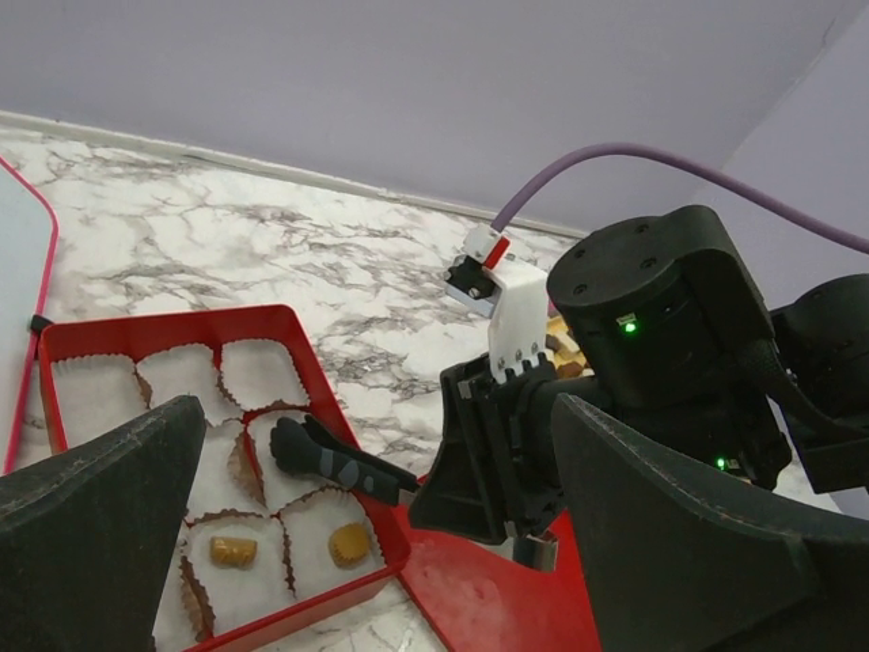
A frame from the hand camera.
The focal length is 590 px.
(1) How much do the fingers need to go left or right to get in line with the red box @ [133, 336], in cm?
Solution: Left 20.8 centimeters
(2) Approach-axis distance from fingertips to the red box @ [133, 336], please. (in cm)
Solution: 22.0 centimeters
